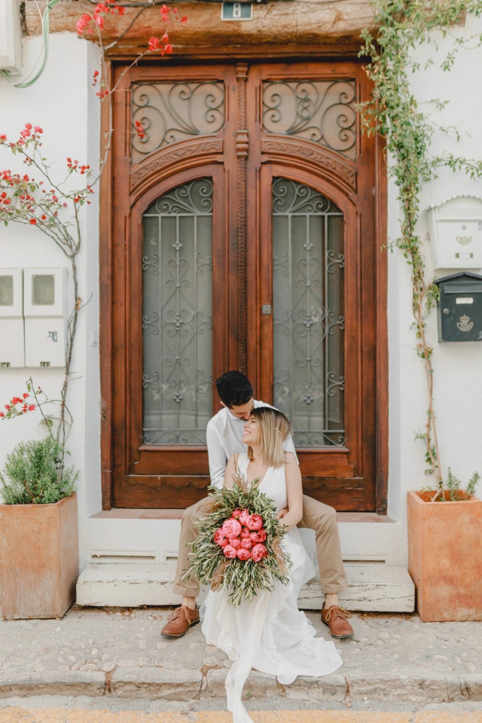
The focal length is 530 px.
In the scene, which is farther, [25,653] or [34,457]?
[34,457]

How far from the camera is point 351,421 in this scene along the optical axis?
388 centimetres

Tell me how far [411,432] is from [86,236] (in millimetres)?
2627

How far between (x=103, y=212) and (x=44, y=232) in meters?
0.47

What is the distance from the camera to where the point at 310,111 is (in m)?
3.89

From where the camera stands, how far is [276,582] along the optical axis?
2.87 metres

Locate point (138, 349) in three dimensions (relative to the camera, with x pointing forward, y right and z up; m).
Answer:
(3.95, -0.76, 0.09)

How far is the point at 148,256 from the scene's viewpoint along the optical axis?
3.99 metres

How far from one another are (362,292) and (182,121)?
1.84 metres

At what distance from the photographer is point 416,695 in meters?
2.67

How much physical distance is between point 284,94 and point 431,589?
11.6ft

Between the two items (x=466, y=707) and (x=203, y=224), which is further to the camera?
(x=203, y=224)

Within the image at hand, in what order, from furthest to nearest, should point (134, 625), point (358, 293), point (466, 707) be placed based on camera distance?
1. point (358, 293)
2. point (134, 625)
3. point (466, 707)

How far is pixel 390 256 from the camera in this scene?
12.4ft

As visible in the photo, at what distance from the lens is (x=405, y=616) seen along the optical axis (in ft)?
11.0

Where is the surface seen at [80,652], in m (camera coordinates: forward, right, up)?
(2.96, -0.89, -1.62)

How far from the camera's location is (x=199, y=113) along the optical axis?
3932 millimetres

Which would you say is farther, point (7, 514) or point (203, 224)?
point (203, 224)

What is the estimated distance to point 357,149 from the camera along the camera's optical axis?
3.87 metres

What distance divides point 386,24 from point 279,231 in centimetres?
149

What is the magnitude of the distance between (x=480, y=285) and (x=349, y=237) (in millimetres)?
960

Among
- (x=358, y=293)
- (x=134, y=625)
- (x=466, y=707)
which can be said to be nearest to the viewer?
(x=466, y=707)

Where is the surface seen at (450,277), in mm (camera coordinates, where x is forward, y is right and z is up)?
(3518, 1383, 554)
